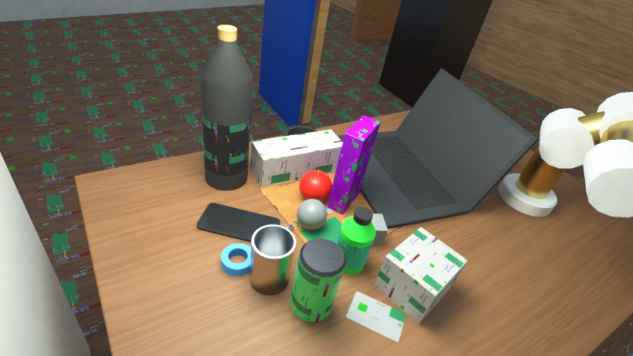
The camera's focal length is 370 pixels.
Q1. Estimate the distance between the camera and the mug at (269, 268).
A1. approximately 54.9 cm

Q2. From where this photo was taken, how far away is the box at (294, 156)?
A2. approximately 76.9 cm

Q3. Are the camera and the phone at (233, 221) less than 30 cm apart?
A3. no

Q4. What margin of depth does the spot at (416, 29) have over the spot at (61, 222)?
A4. approximately 101.2 cm

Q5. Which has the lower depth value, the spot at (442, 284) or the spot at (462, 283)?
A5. the spot at (442, 284)

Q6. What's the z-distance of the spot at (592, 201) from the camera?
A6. approximately 61.9 cm

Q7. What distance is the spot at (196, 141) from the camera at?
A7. approximately 191.3 cm

